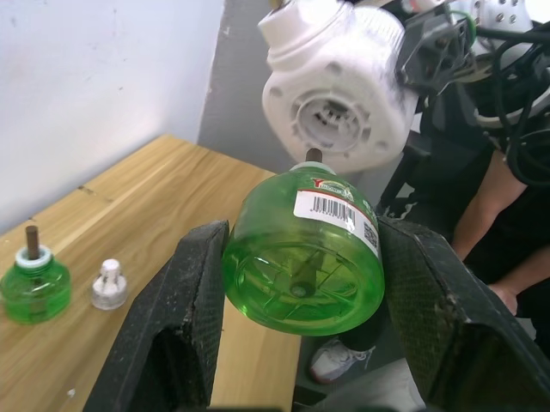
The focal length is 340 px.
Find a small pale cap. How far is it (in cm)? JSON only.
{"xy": [108, 286], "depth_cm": 26.9}
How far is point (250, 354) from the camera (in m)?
0.278
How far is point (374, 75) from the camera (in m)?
0.128
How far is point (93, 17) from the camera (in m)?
0.351
